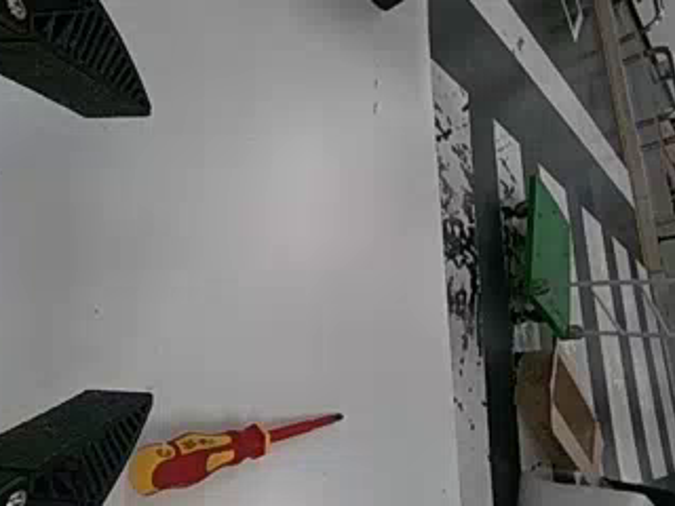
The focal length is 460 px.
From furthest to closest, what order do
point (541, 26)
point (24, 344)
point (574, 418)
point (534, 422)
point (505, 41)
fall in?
1. point (541, 26)
2. point (505, 41)
3. point (574, 418)
4. point (534, 422)
5. point (24, 344)

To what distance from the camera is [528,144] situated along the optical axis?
3352 millimetres

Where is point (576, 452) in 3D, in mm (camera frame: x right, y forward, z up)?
(1190, 2313, -994)

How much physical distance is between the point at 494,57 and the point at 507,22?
632 mm

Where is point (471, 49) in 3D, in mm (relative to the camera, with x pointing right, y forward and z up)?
(844, 2910, 1289)

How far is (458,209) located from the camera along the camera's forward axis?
233.5 cm

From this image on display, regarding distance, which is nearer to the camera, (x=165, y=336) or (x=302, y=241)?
(x=165, y=336)

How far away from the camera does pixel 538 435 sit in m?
2.395

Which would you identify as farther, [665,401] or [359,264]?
[665,401]

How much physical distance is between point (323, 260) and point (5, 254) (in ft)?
0.867

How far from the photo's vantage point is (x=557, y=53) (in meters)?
4.614

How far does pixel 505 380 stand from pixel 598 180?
3288 mm

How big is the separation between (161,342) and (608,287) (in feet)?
15.354

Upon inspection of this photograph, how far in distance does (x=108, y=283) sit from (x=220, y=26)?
260 mm

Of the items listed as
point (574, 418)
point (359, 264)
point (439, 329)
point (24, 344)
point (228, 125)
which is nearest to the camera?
point (24, 344)

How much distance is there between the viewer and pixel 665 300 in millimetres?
5911

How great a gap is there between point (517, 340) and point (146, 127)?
2.576m

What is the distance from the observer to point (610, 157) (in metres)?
5.452

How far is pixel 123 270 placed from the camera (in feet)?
0.997

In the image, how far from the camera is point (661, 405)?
4.896 m

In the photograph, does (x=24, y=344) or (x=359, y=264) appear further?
(x=359, y=264)

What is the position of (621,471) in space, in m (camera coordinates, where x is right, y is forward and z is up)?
(2.137, 3.513, -1.650)

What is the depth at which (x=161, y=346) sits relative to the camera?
312 mm
